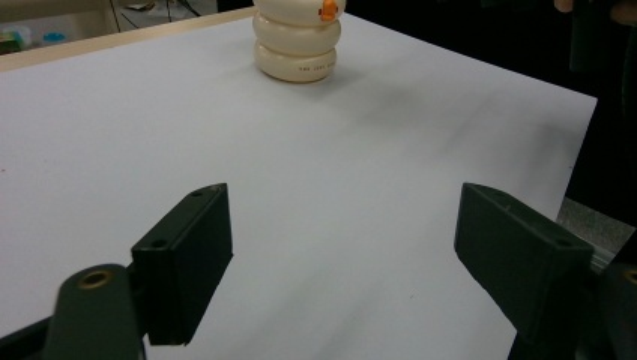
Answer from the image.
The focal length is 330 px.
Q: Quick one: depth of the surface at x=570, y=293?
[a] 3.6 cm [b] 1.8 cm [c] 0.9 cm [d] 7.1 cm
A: d
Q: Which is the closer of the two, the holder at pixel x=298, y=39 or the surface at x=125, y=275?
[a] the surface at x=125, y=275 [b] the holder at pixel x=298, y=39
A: a
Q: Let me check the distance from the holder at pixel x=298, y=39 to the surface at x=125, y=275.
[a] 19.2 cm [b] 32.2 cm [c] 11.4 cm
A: b
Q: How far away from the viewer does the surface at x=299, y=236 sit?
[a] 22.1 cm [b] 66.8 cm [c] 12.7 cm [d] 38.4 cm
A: a
